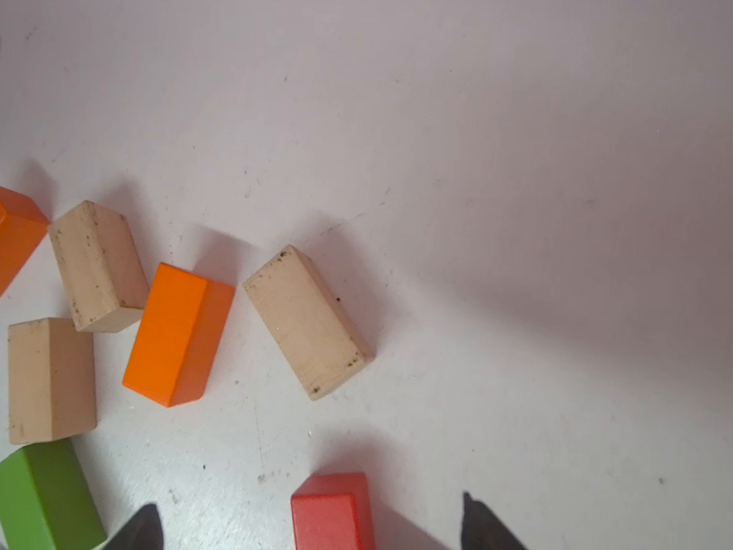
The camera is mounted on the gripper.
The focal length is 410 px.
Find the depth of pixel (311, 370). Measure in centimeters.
Close to 17.5 centimeters.
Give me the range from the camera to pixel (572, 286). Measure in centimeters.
Estimated at 19.6 centimeters.
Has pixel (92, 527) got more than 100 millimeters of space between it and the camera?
yes
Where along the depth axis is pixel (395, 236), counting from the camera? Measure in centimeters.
Around 21.1 centimeters.
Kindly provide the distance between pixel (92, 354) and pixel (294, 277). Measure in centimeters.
Roughly 14.6 centimeters in a straight line.
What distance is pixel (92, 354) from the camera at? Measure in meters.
0.228 meters or so.
